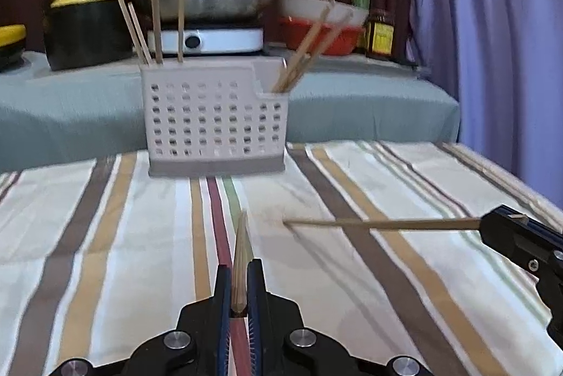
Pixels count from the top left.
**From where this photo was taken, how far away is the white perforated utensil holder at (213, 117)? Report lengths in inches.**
Approx. 15.6in.

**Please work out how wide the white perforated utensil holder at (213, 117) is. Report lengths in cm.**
Approx. 17.9cm.

